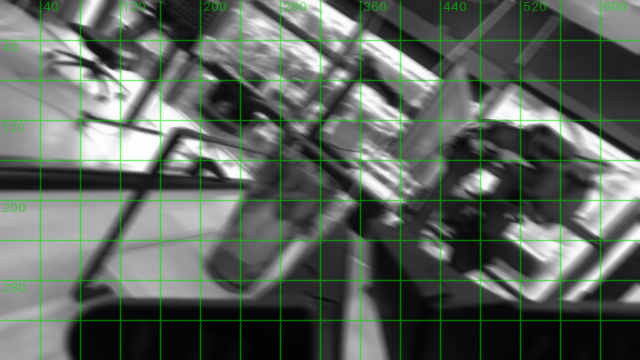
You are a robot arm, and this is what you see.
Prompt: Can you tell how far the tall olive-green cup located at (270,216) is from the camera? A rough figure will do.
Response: 34 centimeters.

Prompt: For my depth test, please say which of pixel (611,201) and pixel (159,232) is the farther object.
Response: Pixel (611,201).

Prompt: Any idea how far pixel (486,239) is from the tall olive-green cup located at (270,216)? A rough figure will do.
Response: 33 centimeters.

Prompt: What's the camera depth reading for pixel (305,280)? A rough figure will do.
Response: 6 centimeters.

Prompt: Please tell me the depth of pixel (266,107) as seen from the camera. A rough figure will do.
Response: 224 centimeters.

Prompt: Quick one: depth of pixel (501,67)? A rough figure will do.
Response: 314 centimeters.

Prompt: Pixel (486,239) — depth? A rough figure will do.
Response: 47 centimeters.

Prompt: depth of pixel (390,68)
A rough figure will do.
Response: 341 centimeters.

